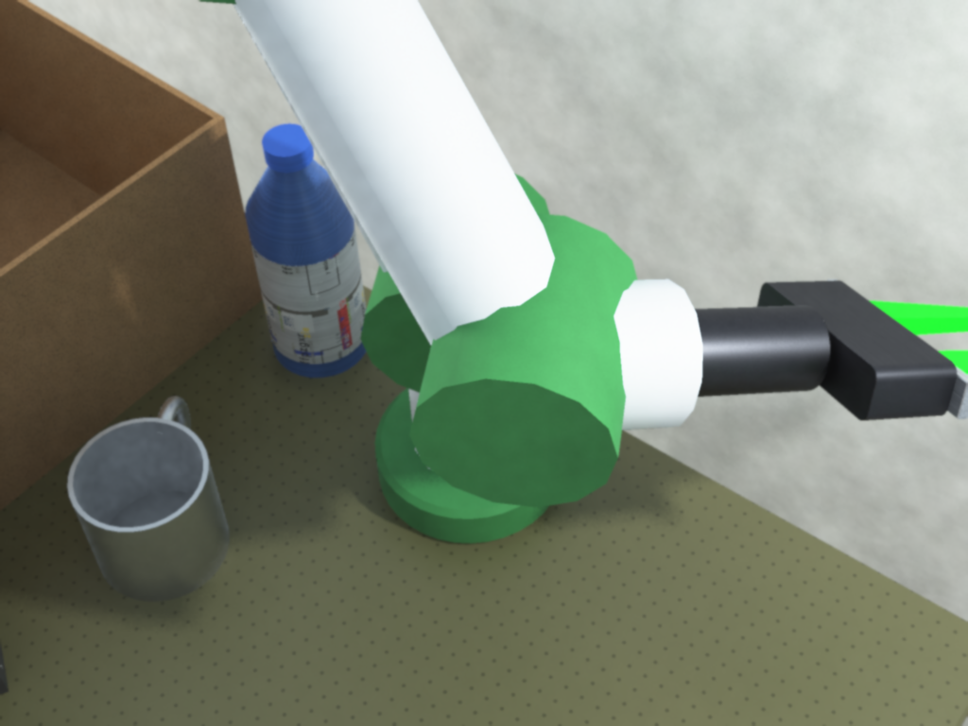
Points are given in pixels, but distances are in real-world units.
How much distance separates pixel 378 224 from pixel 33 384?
36.7cm

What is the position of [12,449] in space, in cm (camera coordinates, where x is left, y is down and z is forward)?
(29.7, 5.4, 92.5)

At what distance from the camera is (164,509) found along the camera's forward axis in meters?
0.937

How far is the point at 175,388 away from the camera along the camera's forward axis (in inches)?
39.58

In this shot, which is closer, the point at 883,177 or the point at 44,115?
the point at 883,177

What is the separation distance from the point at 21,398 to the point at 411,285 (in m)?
0.372

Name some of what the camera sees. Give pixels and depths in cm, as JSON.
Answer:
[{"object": "bottle", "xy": [305, 259], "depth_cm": 91.9}]

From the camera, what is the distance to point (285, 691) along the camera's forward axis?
85.7 cm

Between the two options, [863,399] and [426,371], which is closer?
[426,371]

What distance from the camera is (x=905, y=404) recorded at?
2.240 ft

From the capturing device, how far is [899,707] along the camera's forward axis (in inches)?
33.04

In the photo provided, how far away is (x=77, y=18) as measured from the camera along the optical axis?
149.0cm

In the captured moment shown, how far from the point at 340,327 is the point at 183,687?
0.843 ft

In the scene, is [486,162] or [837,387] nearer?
[486,162]

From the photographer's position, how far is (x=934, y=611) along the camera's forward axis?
879 mm

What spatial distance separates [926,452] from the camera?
3.644 feet

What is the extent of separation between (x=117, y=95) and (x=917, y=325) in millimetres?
554

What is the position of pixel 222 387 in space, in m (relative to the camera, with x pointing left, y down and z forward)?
(0.179, 0.016, 1.005)
